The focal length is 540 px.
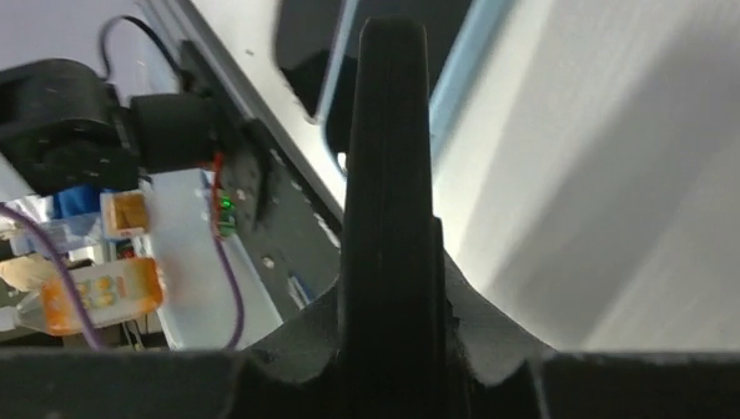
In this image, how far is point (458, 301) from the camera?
0.325 feet

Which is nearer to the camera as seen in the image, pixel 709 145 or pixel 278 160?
pixel 709 145

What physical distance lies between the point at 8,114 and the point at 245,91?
14.9 centimetres

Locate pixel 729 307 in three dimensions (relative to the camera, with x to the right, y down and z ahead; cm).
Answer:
(9.2, 2.5, 13.2)

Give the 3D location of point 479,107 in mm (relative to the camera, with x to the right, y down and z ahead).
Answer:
(41, -38, 196)

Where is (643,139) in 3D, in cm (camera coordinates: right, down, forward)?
(7.6, -2.0, 14.3)

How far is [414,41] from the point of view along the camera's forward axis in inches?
4.16

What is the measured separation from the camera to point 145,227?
2.737 feet

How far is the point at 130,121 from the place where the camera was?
40.5cm

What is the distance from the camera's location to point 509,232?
195 millimetres

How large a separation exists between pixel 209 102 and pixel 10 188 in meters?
0.144

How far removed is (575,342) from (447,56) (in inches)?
4.25

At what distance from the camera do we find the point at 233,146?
414 mm

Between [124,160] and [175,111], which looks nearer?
[124,160]

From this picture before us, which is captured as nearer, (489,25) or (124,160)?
(489,25)

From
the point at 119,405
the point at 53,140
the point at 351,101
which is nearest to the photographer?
the point at 119,405

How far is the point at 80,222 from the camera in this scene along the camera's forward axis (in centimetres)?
94.6

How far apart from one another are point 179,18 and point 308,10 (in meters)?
0.288

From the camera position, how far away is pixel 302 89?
0.300 metres

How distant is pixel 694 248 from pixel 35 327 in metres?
0.816

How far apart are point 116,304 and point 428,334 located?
780 millimetres

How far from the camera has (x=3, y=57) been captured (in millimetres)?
635

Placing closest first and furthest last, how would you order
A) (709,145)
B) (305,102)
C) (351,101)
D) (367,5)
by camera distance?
(709,145), (367,5), (351,101), (305,102)
